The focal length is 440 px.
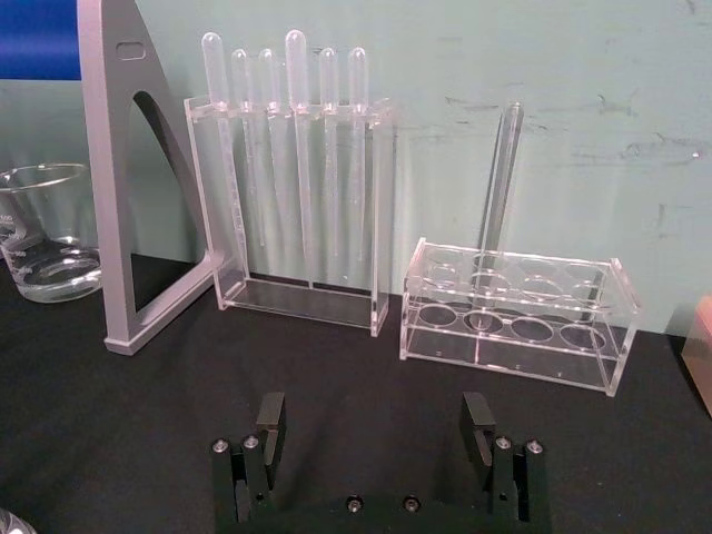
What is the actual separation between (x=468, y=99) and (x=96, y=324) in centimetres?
37.4

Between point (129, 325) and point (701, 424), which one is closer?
point (701, 424)

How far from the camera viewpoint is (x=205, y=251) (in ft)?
1.549

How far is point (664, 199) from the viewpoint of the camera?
1.066 ft

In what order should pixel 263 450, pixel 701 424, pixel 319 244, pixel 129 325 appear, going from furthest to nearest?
pixel 319 244 → pixel 129 325 → pixel 701 424 → pixel 263 450

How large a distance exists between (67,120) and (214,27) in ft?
0.734

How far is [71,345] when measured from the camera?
36.7 centimetres

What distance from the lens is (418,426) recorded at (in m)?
0.287

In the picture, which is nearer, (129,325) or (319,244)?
(129,325)

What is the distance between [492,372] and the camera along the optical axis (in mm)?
333

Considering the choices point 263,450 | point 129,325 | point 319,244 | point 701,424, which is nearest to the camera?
point 263,450

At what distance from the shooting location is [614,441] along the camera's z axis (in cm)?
27.5

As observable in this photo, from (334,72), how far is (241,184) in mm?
152

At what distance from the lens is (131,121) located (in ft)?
1.480

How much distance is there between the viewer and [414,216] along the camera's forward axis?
394 millimetres

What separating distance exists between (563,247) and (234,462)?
0.322 meters

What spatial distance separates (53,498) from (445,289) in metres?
0.316

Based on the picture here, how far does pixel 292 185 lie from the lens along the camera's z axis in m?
0.419

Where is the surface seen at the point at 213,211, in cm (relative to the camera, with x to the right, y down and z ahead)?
(-12.2, -4.8, 38.2)

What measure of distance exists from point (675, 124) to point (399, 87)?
19.8 centimetres

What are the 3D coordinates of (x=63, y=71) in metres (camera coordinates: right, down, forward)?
(-0.211, -0.143, 0.317)

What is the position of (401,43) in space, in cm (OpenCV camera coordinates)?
(3.7, -17.1, 33.3)
